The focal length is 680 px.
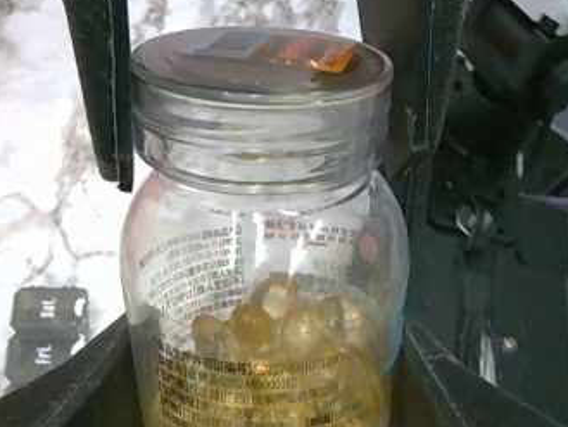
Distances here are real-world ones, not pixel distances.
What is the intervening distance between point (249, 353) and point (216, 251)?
17 millimetres

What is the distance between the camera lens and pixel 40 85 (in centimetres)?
50.4

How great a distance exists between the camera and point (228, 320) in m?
0.100

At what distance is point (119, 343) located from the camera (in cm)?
12.5

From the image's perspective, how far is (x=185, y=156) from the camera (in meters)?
0.091

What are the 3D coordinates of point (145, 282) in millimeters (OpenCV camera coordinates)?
(-21, 11, 105)

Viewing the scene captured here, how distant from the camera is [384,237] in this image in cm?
10.6

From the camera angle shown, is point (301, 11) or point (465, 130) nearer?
point (465, 130)

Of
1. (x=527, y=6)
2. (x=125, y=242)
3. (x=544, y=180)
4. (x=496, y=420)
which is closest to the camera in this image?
(x=496, y=420)

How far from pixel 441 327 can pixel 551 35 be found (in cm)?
19.9

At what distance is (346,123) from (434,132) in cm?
2.6

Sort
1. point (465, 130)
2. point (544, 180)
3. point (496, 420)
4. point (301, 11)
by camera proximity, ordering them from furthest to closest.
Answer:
point (301, 11) → point (544, 180) → point (465, 130) → point (496, 420)

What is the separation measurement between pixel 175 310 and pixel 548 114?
42.6 cm

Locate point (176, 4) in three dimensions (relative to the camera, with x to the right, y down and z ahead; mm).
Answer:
(-91, -179, 591)

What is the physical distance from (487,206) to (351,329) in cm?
43.3

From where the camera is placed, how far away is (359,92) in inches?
3.58

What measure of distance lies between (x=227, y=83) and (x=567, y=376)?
0.422 metres

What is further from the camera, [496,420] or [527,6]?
[527,6]

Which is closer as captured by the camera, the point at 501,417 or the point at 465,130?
the point at 501,417

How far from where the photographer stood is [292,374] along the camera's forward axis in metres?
0.104

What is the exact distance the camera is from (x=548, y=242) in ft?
1.676

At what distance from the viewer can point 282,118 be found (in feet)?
0.285

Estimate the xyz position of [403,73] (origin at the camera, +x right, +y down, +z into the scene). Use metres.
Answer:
(0.019, -0.022, 0.107)
